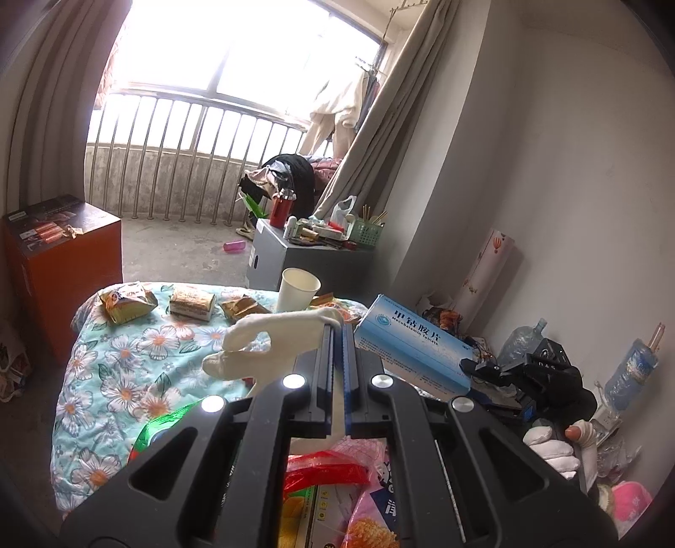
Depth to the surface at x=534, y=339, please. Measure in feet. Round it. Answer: 4 ft
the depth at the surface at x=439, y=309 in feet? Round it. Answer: 5 ft
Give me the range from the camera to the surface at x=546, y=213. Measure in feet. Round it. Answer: 4 ft
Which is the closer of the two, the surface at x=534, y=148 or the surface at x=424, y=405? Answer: the surface at x=424, y=405
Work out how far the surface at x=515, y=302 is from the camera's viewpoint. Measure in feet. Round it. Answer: 5 ft
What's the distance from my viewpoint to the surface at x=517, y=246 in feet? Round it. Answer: 5 ft
